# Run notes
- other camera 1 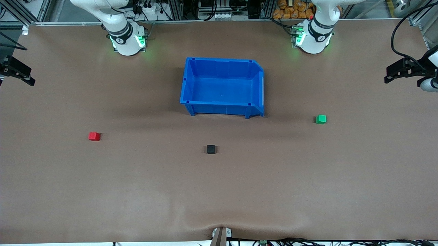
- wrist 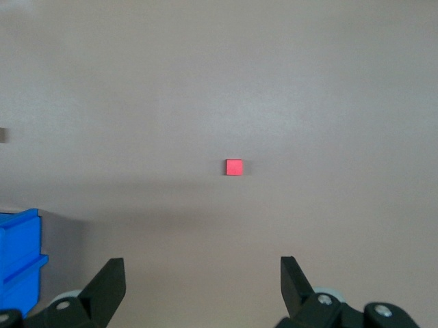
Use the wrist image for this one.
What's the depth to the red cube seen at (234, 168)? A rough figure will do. 61 centimetres
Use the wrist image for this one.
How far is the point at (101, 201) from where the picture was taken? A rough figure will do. 65 centimetres
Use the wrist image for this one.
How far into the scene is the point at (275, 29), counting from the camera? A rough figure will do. 62 centimetres
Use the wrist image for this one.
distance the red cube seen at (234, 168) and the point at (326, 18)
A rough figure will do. 41 centimetres
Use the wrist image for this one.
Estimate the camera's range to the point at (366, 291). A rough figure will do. 68 centimetres
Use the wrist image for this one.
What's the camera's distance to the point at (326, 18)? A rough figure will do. 61 centimetres
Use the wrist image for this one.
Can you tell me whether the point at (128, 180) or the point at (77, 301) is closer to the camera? the point at (77, 301)
